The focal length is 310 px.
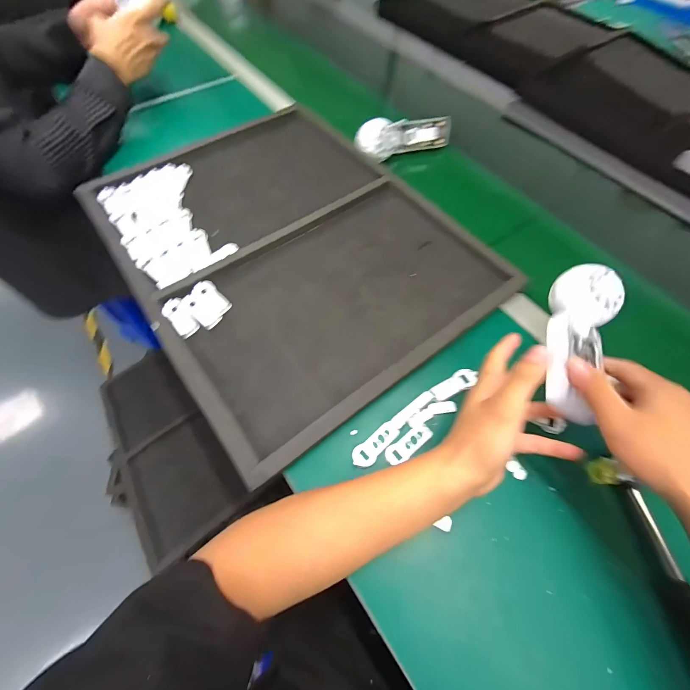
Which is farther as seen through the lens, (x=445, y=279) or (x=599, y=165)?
(x=599, y=165)

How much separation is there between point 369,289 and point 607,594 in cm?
39.7

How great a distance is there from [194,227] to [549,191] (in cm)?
78.3

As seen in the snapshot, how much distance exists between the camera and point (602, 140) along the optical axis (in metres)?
0.66

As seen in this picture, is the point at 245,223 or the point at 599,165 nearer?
the point at 245,223

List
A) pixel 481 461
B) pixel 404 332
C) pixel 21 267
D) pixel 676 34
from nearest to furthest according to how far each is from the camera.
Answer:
pixel 481 461 < pixel 404 332 < pixel 21 267 < pixel 676 34

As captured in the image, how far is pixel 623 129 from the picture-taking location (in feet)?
2.07

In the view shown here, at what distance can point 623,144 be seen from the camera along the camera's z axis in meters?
0.63

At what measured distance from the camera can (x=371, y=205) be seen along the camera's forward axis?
0.49 meters

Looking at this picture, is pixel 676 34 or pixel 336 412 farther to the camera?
pixel 676 34

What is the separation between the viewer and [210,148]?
53.7 cm

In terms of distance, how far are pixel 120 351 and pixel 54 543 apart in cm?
65.8

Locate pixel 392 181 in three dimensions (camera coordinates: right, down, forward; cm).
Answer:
(7.7, -26.6, 51.2)

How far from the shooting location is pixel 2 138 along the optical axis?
17.59 inches

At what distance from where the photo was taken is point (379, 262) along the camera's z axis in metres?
0.45

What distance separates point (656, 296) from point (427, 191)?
0.57 meters

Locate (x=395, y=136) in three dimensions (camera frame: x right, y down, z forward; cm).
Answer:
(8.8, -36.7, 55.3)

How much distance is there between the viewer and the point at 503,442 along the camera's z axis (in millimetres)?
243

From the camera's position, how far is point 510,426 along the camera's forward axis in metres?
0.24

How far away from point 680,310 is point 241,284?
0.69 meters

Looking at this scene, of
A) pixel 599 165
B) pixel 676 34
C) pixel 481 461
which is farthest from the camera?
pixel 676 34

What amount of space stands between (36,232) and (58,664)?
0.80 meters

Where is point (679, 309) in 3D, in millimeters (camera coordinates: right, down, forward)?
(544, -58, 512)
